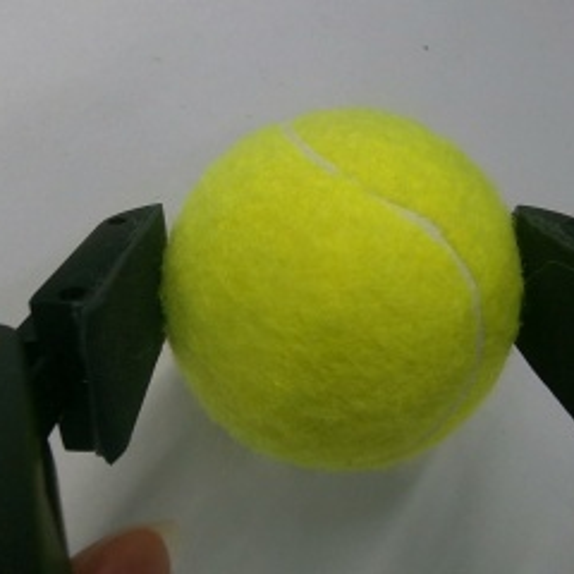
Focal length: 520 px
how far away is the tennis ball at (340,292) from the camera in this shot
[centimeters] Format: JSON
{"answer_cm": 8.0}
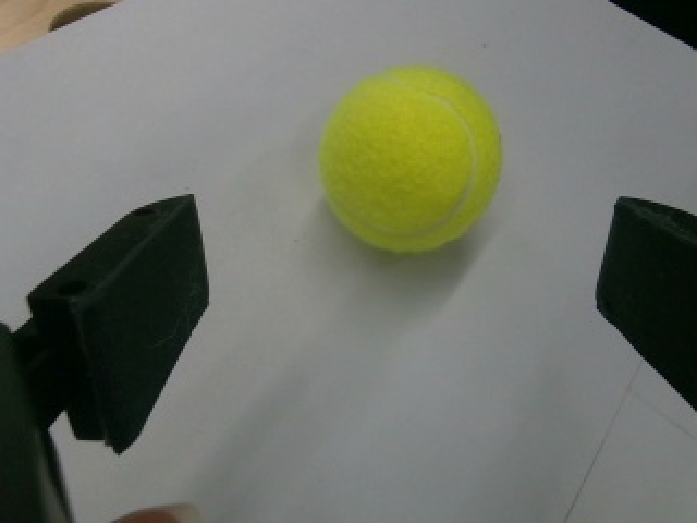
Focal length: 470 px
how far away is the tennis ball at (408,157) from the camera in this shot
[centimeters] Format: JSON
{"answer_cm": 14.4}
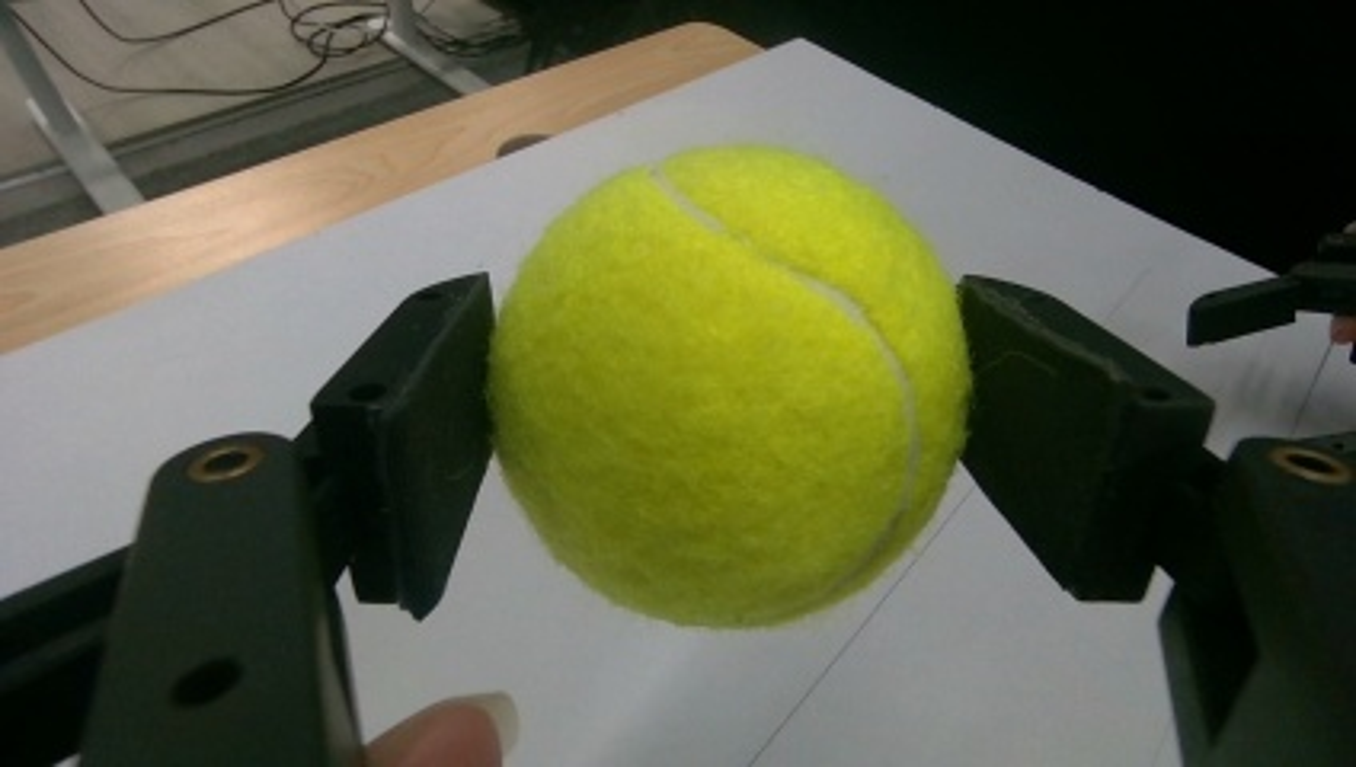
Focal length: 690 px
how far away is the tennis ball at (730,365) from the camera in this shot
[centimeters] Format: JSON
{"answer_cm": 8.0}
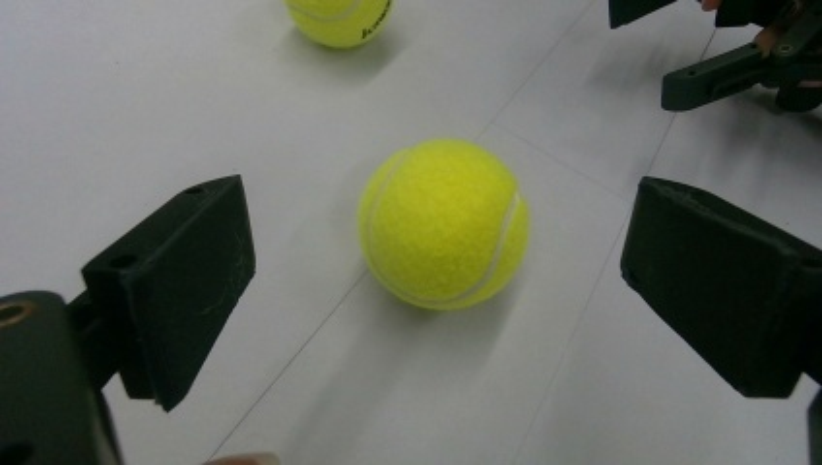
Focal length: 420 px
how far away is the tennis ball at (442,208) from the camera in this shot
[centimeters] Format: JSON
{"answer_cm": 13.7}
